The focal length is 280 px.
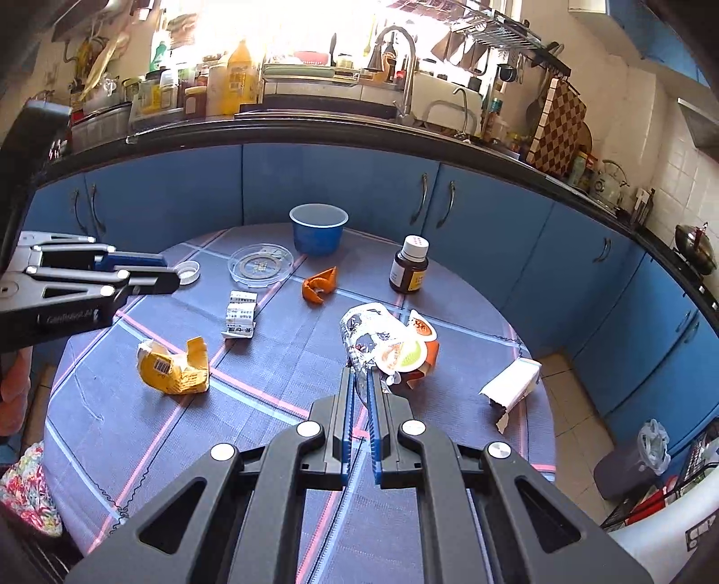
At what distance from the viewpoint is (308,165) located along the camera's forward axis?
439 mm

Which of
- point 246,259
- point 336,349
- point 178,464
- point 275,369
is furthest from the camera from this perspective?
point 246,259

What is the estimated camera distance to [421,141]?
17.51 inches

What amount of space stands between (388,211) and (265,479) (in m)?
0.534

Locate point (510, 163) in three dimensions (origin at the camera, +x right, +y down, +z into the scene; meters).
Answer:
(0.340, -0.318, 0.495)

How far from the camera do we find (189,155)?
36.6cm

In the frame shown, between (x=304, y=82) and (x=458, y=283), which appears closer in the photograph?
(x=458, y=283)

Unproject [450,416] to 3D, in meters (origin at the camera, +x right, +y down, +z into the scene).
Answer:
(0.085, 0.103, 0.231)

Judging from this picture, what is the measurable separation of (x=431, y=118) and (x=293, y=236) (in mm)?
736

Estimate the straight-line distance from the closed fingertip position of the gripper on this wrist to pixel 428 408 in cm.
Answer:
13.7

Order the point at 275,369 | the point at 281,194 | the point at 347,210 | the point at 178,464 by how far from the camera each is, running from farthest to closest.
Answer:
the point at 347,210, the point at 281,194, the point at 275,369, the point at 178,464

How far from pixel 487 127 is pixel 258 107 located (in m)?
0.847

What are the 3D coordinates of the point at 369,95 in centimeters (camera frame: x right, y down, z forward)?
(3.7, -74.3, 77.2)

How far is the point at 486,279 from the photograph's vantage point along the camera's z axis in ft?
2.325

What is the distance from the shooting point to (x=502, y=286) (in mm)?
740

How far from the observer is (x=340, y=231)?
0.382 meters

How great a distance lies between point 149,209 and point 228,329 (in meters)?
0.376

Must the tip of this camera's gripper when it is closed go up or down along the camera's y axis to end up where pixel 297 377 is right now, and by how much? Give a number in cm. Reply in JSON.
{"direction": "down", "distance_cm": 2.9}

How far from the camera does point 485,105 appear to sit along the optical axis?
0.799m

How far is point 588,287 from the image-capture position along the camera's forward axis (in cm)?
82.5

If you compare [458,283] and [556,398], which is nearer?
[458,283]

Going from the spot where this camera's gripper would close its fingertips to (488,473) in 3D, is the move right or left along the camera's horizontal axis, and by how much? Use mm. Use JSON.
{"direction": "right", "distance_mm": 32}

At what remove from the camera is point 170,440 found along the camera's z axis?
167mm

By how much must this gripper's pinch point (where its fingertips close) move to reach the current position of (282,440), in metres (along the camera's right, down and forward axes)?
(-0.023, 0.002, -0.059)

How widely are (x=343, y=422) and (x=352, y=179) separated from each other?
0.474m

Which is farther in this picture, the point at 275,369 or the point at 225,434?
the point at 275,369

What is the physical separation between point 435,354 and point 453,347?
0.069 m
